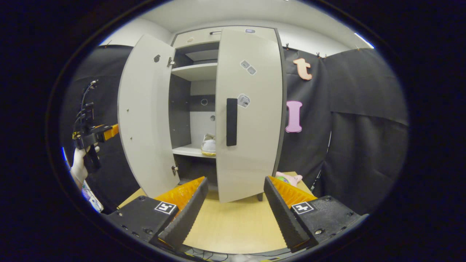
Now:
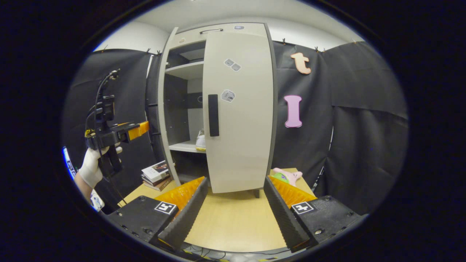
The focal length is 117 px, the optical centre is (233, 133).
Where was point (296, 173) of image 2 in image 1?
[297, 176]
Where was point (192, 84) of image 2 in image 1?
[195, 86]
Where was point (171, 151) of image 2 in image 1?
[174, 155]
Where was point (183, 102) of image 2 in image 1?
[186, 105]
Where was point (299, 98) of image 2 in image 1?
[300, 104]
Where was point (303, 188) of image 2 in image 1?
[303, 188]
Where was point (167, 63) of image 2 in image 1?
[173, 63]
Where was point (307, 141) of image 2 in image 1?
[305, 145]
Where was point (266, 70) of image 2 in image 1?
[277, 77]
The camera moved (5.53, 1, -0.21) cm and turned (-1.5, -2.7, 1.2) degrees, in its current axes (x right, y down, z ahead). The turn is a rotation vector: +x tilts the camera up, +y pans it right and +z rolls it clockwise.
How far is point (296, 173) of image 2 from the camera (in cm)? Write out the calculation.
Match in image 1: (297, 176)
Lens distortion: too large to triangulate
Estimated depth ≈ 72.4 cm
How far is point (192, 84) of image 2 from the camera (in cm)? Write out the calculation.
Match in image 1: (195, 86)
Lens distortion: too large to triangulate
Estimated depth ≈ 69.6 cm
